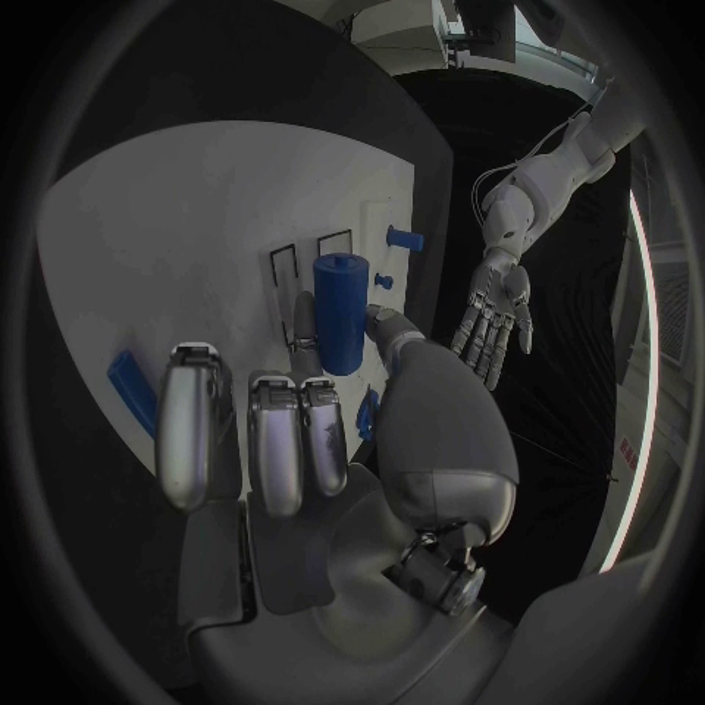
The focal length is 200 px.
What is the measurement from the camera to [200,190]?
71 millimetres

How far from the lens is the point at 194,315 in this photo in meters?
0.087

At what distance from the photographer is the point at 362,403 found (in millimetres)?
315

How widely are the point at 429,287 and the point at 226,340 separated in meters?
0.534

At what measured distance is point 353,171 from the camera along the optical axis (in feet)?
0.517

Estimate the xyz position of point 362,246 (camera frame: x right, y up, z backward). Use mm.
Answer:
(15, 90, -197)

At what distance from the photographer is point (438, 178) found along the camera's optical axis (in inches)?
15.32

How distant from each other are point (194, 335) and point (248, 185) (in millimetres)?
76

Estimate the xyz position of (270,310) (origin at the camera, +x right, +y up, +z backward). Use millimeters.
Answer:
(-54, 24, -131)

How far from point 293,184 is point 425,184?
33.5 centimetres

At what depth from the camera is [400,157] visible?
0.728 ft

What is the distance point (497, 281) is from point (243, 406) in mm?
374

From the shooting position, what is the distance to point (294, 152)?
107mm

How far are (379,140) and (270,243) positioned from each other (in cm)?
17.6

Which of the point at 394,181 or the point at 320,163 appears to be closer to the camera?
the point at 320,163

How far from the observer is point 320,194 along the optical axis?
0.447 ft

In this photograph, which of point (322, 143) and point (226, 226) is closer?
point (226, 226)

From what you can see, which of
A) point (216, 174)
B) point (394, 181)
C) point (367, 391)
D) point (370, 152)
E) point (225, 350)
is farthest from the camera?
point (367, 391)

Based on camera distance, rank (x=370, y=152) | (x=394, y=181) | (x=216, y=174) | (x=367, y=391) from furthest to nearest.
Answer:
(x=367, y=391)
(x=394, y=181)
(x=370, y=152)
(x=216, y=174)

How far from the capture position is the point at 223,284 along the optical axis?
0.098 m

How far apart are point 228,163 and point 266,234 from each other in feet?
0.141

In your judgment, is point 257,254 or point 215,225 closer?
point 215,225

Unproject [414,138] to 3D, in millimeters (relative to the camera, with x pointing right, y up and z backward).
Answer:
(112, 287, -246)
